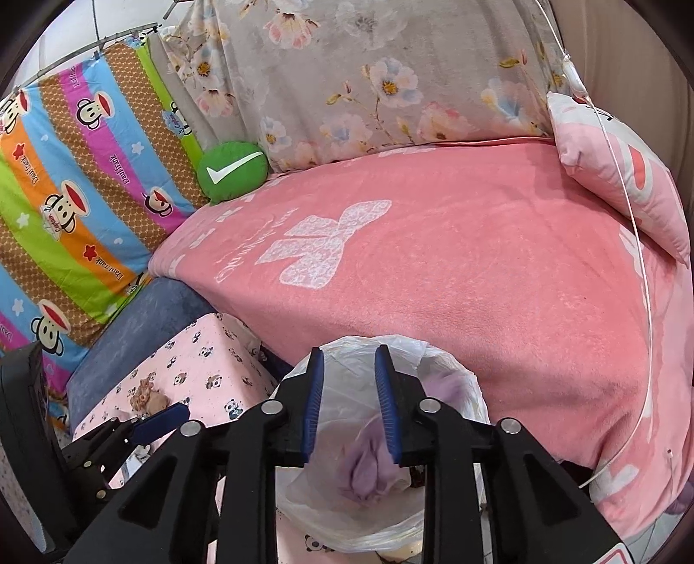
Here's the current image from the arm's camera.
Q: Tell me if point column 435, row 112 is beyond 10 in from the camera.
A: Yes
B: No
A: A
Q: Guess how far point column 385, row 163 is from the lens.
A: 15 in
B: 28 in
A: B
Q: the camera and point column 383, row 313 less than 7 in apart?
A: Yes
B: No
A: B
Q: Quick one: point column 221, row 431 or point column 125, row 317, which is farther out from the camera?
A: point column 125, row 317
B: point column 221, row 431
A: A
